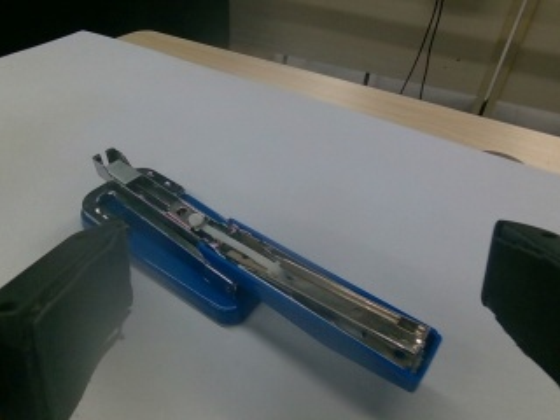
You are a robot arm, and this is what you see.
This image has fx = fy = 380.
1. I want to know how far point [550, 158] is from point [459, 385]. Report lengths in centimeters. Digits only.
26.0
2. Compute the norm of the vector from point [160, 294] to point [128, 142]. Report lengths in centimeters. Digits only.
16.3
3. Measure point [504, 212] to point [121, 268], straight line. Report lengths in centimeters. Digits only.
24.9
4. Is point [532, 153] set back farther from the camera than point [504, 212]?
Yes.
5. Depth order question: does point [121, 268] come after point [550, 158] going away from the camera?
No.
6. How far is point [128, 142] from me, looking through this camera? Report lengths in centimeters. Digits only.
31.4
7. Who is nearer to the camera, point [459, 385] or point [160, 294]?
point [459, 385]
